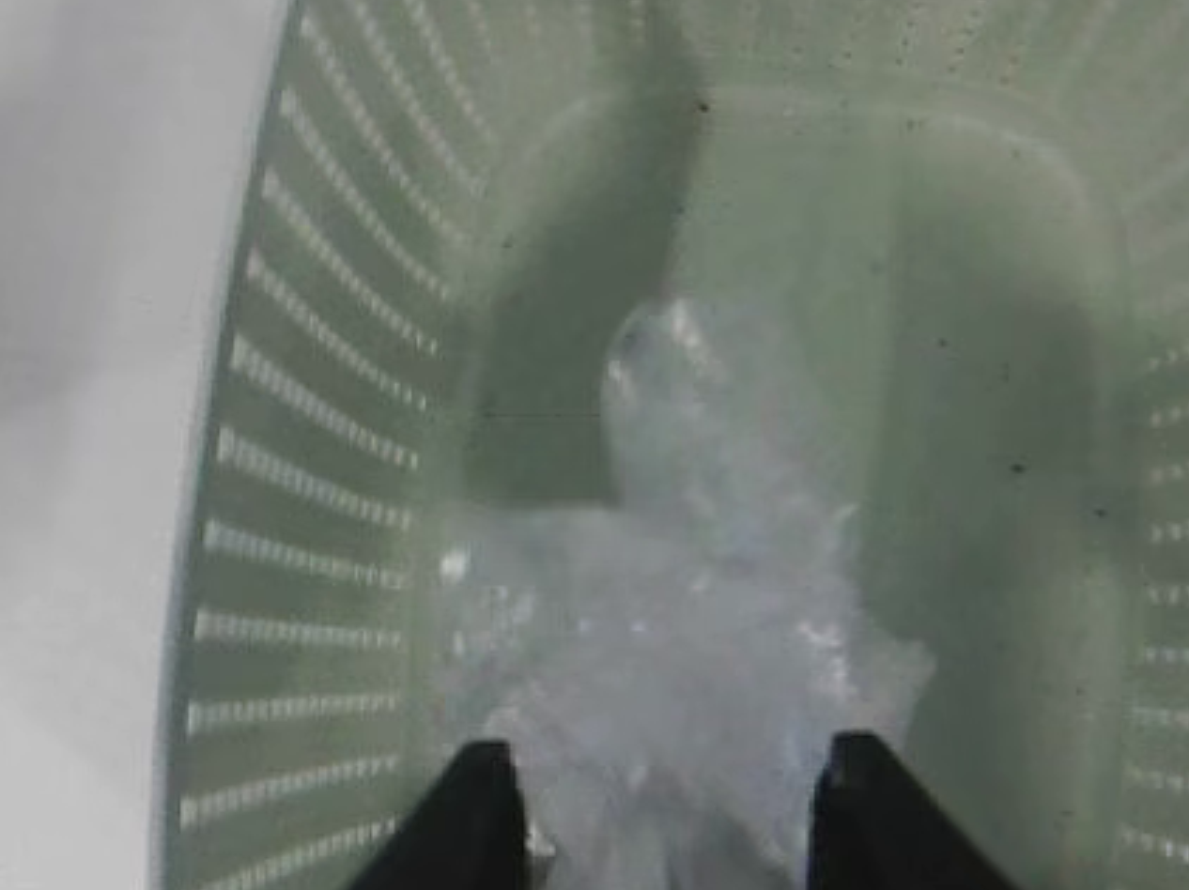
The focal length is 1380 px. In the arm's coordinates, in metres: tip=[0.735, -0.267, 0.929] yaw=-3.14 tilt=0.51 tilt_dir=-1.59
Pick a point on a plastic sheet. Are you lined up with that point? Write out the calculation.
Plastic sheet: pixel (683, 629)
Going straight down, the gripper lands at: (642, 691)
Offset right in the picture: about 0.008 m
Offset up in the picture: about 0.011 m
Picture right, in the arm's axes = (cos(yaw), sin(yaw)) = (cos(-3.14), sin(-3.14)) = (-1.000, -0.002)
Picture up, in the arm's axes = (-sin(yaw), cos(yaw)) = (0.002, -1.000)
Move = offset right * picture right + offset up * picture up = 0.008 * (-1.000, -0.002) + 0.011 * (0.002, -1.000) = (-0.008, -0.011) m
Goal = tip + move = (0.735, -0.267) + (-0.008, -0.011) = (0.727, -0.278) m
Distance to move = sqrt((-0.008)^2 + (-0.011)^2) = 0.014 m
Lined up (within 0.02 m)? 0.014 < 0.02, so yes
